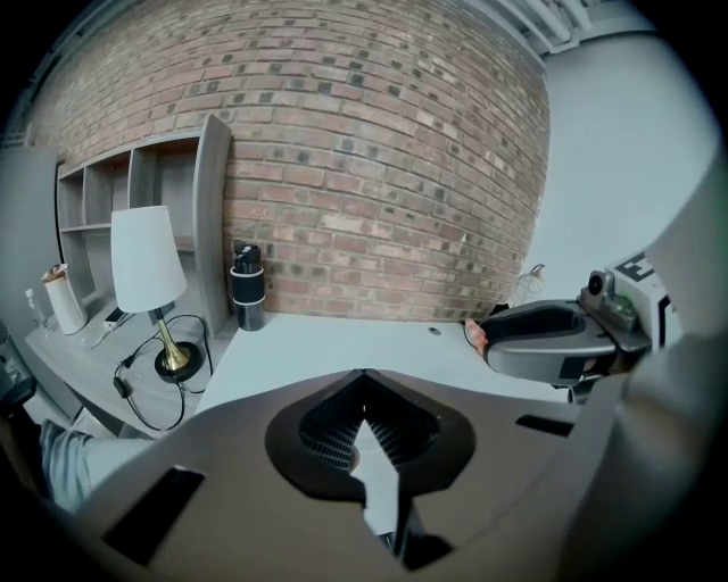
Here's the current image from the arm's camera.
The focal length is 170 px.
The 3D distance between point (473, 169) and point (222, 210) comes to 85.4cm.
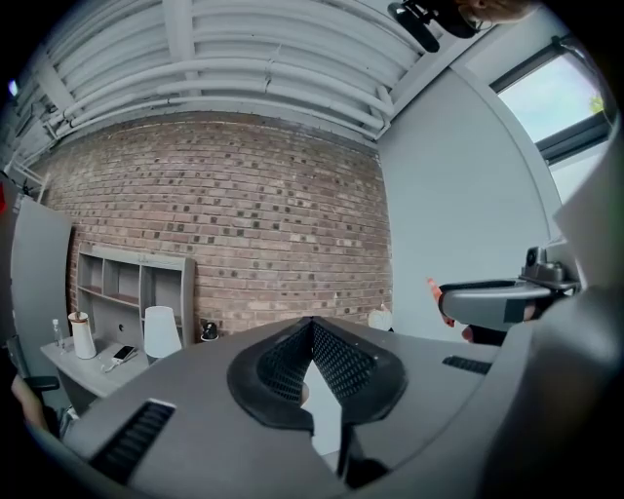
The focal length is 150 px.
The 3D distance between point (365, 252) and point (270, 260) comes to 66.4cm.
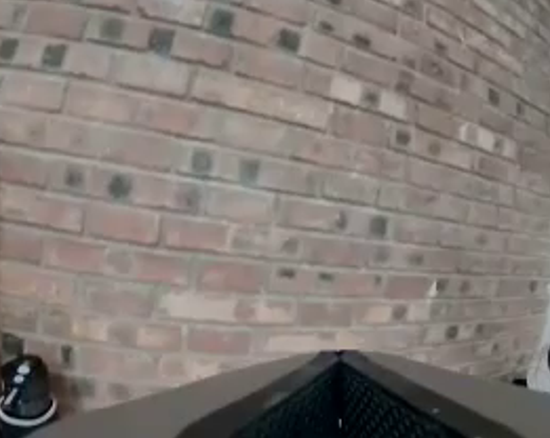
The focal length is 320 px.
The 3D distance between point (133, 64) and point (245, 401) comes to 51.5cm.
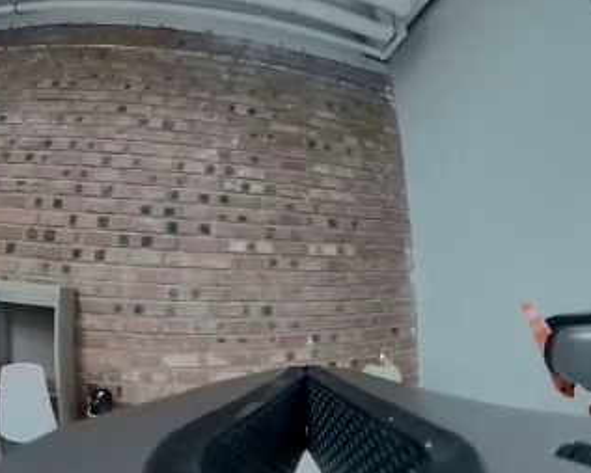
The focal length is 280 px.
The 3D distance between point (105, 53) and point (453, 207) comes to 164.7cm.
